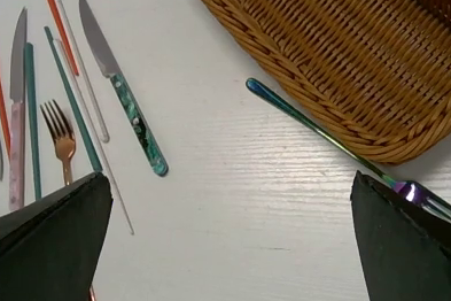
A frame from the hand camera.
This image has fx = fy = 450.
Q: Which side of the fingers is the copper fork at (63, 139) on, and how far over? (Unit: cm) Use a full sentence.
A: The off-center distance of the copper fork at (63, 139) from the gripper centerline is 17.9 cm left.
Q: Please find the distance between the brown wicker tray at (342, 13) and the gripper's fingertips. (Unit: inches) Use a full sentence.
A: The Euclidean distance from the gripper fingertips to the brown wicker tray at (342, 13) is 10.7 in.
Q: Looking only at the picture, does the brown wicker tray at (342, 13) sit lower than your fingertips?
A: No.
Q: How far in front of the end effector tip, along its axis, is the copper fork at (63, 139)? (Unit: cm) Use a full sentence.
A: In the pointing direction, the distance still to close between the jaws and the copper fork at (63, 139) is 19.3 cm.
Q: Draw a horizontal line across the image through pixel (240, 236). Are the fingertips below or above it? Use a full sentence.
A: In the image, the fingertips are above pixel (240, 236).
